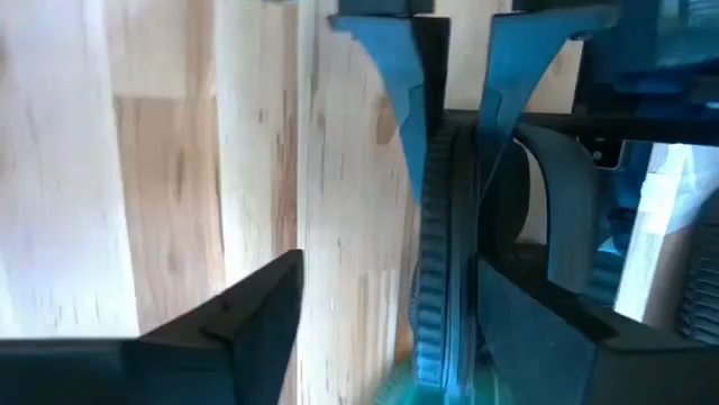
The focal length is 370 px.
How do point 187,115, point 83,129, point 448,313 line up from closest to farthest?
1. point 448,313
2. point 83,129
3. point 187,115

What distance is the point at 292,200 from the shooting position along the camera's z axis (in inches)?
8.61

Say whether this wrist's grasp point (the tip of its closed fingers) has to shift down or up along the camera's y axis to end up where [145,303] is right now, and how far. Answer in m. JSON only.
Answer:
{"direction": "down", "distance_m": 0.030}

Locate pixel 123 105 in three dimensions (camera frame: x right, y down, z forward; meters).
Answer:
(-0.106, -0.045, 0.160)

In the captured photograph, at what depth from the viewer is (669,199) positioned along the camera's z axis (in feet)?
0.542

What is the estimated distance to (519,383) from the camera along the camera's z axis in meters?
0.081

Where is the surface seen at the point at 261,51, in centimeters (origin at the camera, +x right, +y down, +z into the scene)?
(-5.2, -8.0, 18.8)

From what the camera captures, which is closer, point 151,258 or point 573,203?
point 573,203

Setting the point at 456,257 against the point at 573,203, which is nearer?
the point at 456,257

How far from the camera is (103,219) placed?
0.165 m

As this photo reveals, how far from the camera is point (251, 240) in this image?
20.9 centimetres

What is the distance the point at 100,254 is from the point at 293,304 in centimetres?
13.0

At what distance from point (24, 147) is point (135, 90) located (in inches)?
1.86

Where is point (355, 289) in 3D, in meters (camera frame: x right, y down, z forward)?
(-0.005, 0.061, 0.264)

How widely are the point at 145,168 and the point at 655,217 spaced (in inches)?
9.48

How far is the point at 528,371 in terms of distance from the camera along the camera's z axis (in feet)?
0.254

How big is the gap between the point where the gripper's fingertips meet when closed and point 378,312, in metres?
0.184

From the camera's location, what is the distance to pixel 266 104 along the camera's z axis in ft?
0.645

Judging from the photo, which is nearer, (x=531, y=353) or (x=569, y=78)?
(x=531, y=353)

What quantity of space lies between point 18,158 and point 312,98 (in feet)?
0.443

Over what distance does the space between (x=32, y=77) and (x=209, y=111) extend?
0.066 meters

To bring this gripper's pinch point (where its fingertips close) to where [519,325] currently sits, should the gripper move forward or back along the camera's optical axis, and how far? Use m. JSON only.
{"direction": "back", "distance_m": 0.029}

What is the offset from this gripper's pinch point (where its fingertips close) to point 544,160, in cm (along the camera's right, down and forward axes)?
(7.0, -3.9, 4.9)

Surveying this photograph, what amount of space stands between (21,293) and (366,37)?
0.580 feet

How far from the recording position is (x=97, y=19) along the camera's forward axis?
0.148 meters

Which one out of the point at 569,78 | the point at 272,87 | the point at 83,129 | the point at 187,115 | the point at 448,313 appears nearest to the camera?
the point at 448,313

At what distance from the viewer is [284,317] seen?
0.083 m
